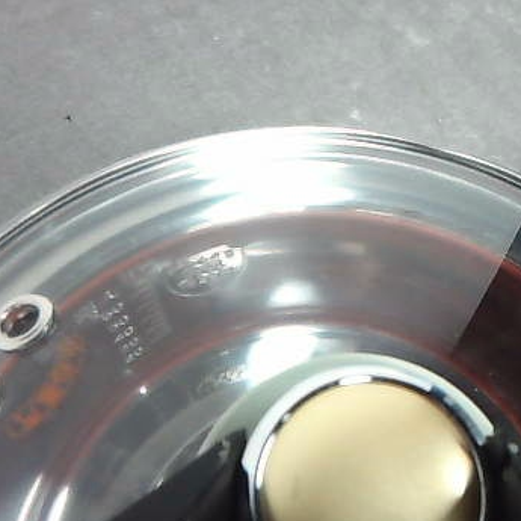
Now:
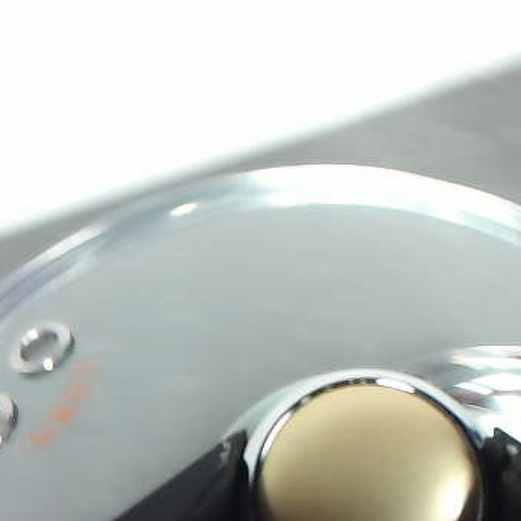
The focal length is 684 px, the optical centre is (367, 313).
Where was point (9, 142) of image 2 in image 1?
out of view
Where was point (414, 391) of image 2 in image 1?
moved
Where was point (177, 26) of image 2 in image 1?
out of view
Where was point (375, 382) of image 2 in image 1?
moved
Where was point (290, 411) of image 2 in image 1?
moved
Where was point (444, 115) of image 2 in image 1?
out of view
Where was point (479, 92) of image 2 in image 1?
out of view
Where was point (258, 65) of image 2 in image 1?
out of view
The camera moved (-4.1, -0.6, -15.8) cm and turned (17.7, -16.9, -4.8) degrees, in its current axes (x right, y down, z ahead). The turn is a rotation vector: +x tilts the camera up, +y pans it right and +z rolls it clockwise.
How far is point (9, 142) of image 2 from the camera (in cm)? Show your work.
In image 1: out of view, so can't triangulate
Depth by eye ~ 64.1 cm
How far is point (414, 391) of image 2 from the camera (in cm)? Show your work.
In image 1: it moved, so can't triangulate
Depth by eye ~ 12.1 cm
